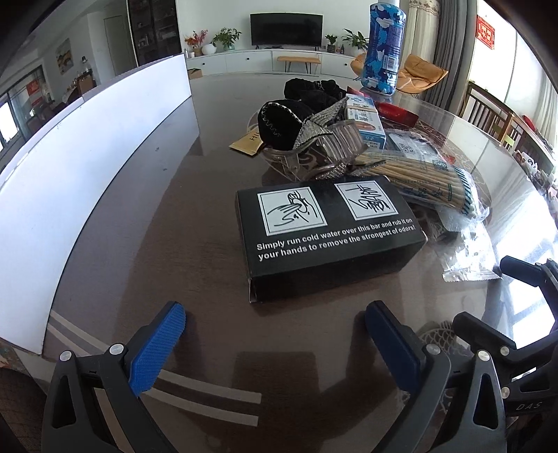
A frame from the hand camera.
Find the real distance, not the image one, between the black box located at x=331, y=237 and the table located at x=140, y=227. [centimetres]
14.4 cm.

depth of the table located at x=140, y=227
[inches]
5.9 in.

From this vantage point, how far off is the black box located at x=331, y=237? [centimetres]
10.6 cm.

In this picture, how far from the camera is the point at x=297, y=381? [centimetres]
9.2 cm.

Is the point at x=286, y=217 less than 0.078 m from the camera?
Nope.

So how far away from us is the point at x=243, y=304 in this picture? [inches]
4.6 in.

